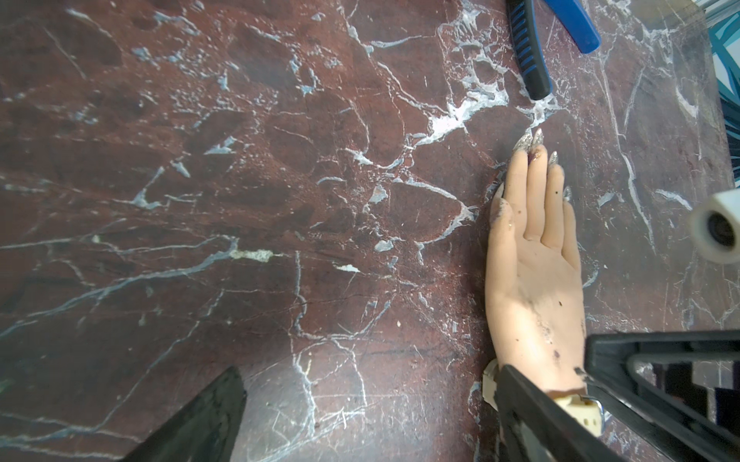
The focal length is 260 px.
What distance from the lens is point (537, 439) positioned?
75 millimetres

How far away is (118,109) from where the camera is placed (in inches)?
4.88

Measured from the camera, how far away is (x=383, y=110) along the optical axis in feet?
0.59

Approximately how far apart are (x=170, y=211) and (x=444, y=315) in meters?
0.17

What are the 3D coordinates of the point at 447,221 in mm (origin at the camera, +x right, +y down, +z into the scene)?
(58, -6, 190)

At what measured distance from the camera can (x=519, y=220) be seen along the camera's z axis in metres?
0.19

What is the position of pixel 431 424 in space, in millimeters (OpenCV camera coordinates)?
(41, 118, 167)

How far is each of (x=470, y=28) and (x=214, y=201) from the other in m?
0.24

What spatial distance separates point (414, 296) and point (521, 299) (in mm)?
69

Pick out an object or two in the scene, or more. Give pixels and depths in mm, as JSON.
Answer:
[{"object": "strap", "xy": [584, 410], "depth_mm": 153}]

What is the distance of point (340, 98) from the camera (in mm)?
169

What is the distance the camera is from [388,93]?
18.3cm

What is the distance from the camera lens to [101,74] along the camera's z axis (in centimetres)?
12.3

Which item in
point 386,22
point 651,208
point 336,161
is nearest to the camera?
point 336,161

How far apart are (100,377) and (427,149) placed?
8.33 inches

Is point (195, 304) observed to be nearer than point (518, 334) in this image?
Yes

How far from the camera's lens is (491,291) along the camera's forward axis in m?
0.17

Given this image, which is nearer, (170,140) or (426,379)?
(170,140)
